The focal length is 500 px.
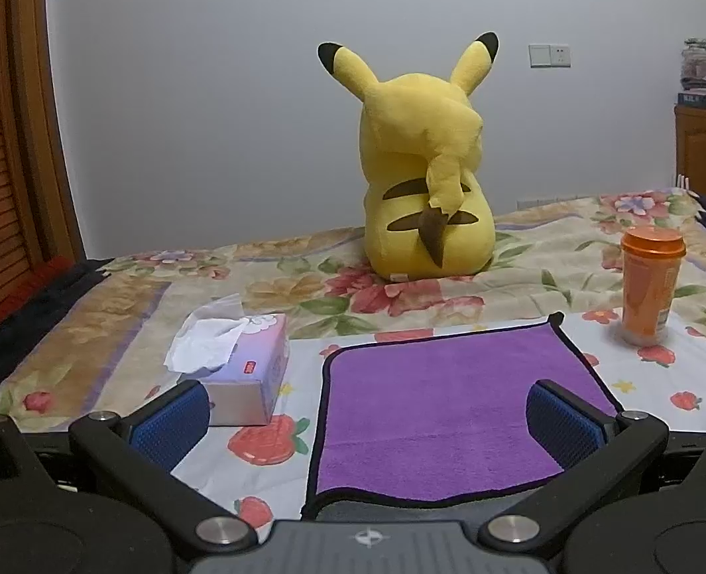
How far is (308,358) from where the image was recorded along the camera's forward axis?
2.014 ft

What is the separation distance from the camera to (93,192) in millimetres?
1857

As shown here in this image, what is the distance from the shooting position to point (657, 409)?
0.416 metres

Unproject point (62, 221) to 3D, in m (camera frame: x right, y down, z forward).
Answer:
(-1.186, -0.254, 1.751)

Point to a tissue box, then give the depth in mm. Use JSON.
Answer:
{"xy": [244, 368], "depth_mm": 485}

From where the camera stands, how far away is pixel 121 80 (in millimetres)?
1689

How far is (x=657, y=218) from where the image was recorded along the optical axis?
3.269 ft

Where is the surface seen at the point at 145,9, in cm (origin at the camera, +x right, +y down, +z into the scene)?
(-82.4, -106.9, 158.3)

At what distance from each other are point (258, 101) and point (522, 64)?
39.95 inches

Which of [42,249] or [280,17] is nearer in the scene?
[42,249]

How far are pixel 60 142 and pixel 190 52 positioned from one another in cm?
66.8

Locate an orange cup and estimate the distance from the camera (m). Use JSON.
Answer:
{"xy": [649, 286], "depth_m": 0.501}

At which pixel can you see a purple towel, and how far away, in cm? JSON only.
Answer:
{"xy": [452, 408], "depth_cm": 47.8}

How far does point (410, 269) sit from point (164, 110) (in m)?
1.386

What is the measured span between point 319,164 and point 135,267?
0.980 m

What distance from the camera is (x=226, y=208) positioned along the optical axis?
6.180ft

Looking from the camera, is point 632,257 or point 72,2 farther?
point 72,2

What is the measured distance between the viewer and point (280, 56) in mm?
1672

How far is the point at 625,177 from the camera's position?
181.6cm

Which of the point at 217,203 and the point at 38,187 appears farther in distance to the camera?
the point at 217,203
